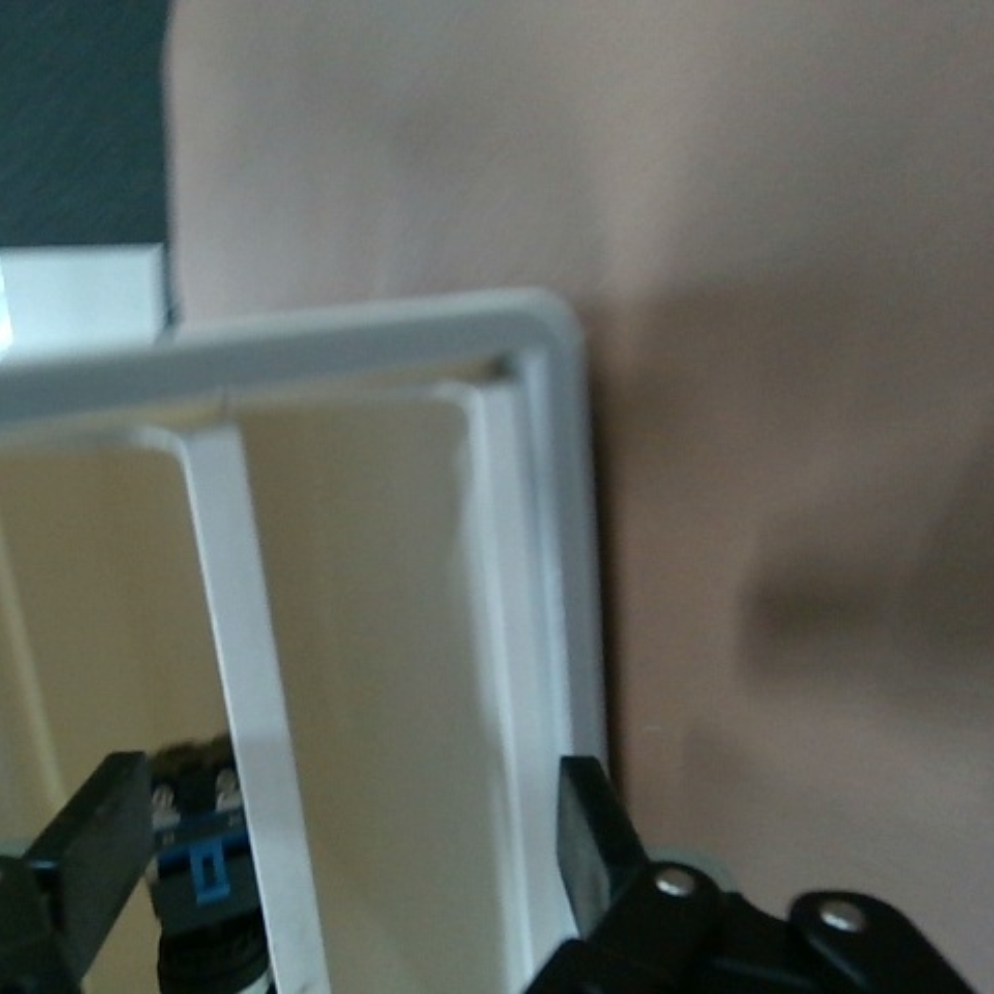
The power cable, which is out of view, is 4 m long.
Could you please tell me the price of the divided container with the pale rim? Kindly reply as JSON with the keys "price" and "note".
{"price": null, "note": "The price can't be told from the photo."}
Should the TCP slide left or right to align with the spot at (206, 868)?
left
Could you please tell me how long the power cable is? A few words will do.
4 m long
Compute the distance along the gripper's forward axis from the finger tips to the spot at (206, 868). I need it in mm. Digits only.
37
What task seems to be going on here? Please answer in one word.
Sorting
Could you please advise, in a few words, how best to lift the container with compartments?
Hold its rim and keep it level.
